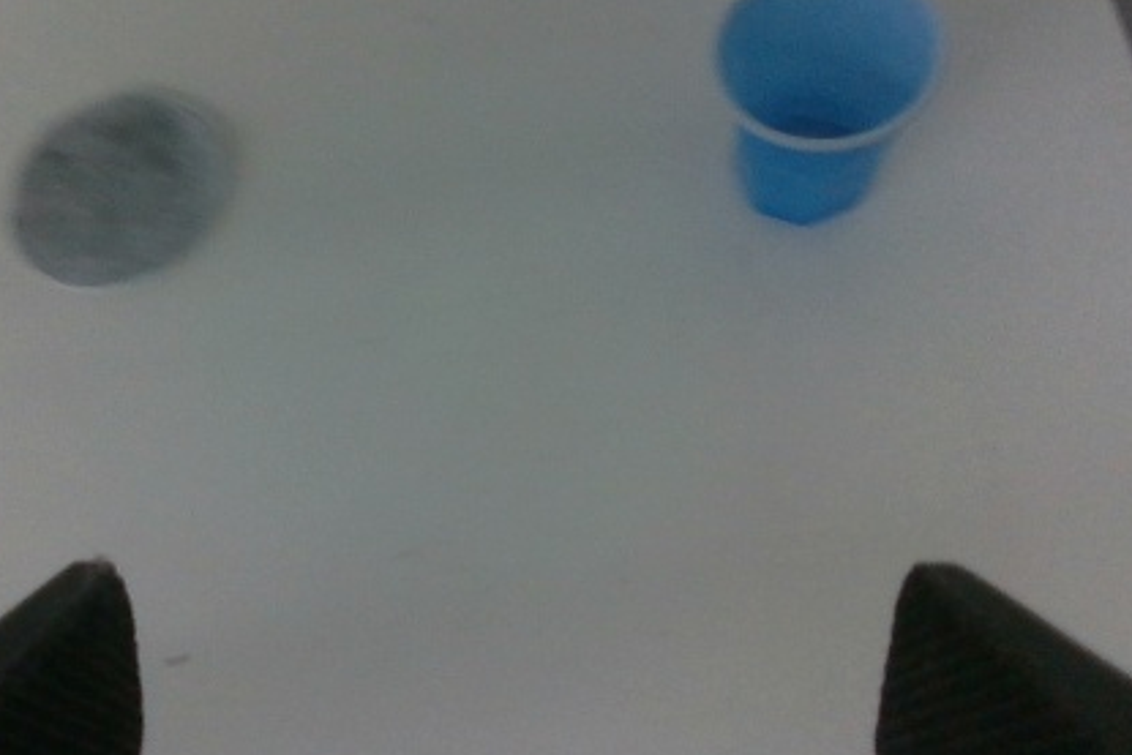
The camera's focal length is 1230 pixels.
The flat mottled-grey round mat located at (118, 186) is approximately 10.1cm in width.
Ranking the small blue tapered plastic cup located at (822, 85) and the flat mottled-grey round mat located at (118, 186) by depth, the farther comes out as the flat mottled-grey round mat.
